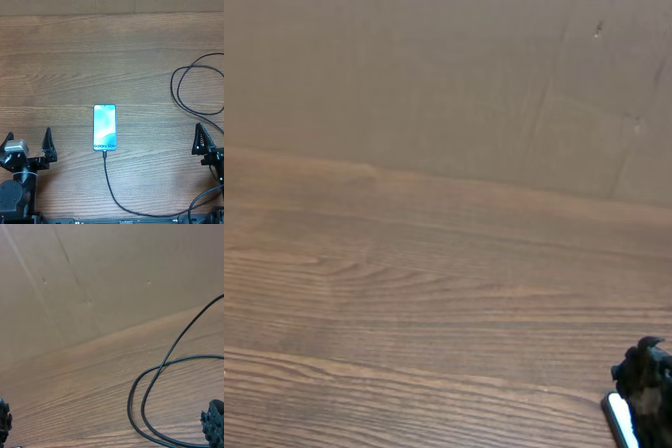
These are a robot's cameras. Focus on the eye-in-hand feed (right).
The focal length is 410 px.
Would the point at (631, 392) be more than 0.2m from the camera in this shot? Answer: No
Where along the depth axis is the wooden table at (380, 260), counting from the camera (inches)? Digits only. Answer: 16.2
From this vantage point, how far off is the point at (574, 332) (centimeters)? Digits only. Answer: 37.3
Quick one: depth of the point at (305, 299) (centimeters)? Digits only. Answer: 34.2
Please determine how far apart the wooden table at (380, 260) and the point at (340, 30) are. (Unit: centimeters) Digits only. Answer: 32.6
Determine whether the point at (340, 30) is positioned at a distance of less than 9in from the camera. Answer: No
